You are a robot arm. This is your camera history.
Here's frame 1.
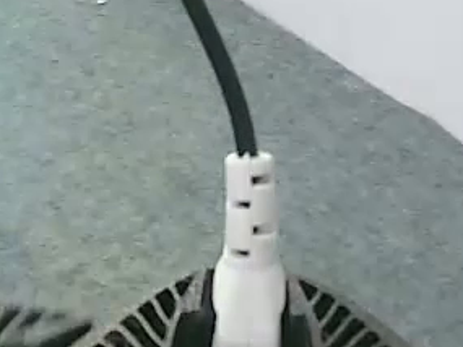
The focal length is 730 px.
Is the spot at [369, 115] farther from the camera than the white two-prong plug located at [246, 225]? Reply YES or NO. YES
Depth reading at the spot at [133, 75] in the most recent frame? The depth is 59.7 cm.
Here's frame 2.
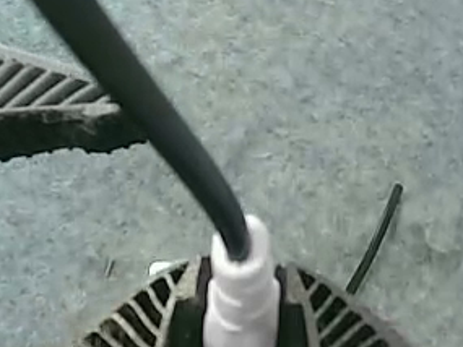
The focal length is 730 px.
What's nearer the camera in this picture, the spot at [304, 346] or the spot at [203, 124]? The spot at [304, 346], it seems.
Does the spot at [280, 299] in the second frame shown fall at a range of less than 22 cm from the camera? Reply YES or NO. YES
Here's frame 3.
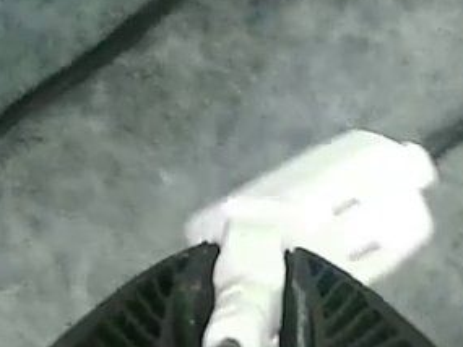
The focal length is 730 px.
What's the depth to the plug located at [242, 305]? It's roughly 11.3 cm from the lens.
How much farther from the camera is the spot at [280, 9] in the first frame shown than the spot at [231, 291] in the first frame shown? The spot at [280, 9] in the first frame shown is 53.6 cm farther back.
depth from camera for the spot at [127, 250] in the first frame It's 47.6 cm away.
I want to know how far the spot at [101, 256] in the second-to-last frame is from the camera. About 40.6 cm from the camera.
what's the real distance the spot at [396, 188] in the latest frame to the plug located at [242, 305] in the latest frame 5.9 cm
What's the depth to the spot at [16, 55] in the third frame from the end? Estimated at 61.0 cm.
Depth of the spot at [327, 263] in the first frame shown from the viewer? Roughly 47.1 cm.
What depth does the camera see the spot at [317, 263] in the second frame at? Roughly 39.7 cm.
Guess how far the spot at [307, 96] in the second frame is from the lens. Maybe 46.1 cm.
